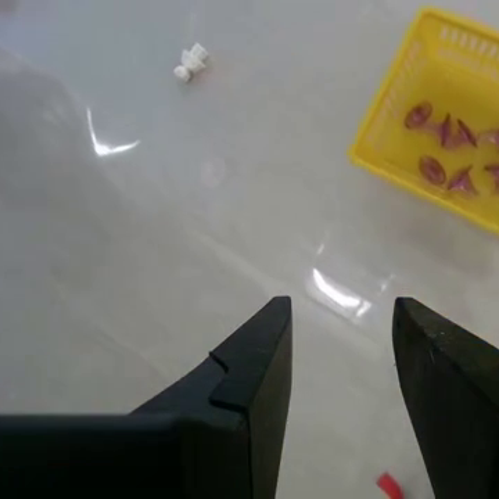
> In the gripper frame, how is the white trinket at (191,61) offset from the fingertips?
Go 4.4 inches left, 2.8 inches up and 12.7 inches forward.
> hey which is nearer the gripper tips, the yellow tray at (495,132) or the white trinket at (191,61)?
Closer one's the yellow tray.
